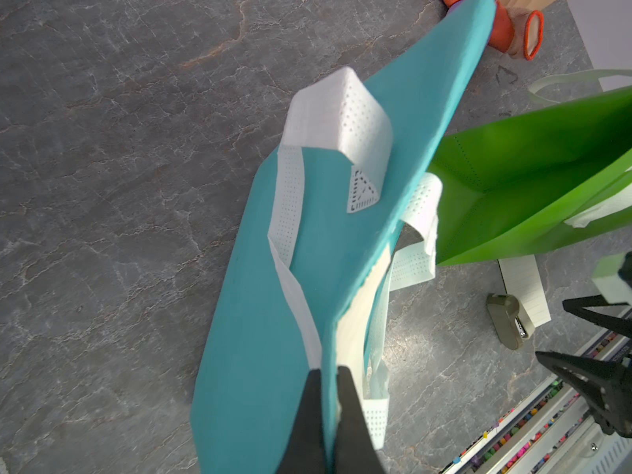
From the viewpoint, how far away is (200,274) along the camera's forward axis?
10.65 inches

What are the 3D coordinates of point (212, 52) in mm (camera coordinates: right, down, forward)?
(-116, -193, 298)

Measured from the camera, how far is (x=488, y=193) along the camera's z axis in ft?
1.054

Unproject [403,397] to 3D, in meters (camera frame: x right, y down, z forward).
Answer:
(0.103, 0.176, 0.311)

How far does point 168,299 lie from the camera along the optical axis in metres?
0.261

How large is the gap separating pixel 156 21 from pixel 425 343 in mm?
457

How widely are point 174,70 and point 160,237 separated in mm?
168

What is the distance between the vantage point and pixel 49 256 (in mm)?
241

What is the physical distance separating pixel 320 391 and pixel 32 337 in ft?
0.939

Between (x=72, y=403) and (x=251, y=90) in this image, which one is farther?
(x=251, y=90)

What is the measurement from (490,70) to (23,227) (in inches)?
23.94

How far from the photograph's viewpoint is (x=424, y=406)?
1.040ft

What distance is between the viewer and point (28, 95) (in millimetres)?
250

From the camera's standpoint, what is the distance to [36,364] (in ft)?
0.758

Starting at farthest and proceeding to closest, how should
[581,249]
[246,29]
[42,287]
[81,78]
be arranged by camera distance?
[581,249], [246,29], [81,78], [42,287]

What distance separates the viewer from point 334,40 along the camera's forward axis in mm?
342

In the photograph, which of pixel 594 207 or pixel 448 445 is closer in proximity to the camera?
pixel 594 207

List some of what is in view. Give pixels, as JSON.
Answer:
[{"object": "teal wedge-shaped fabric tote bag", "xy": [252, 328]}]
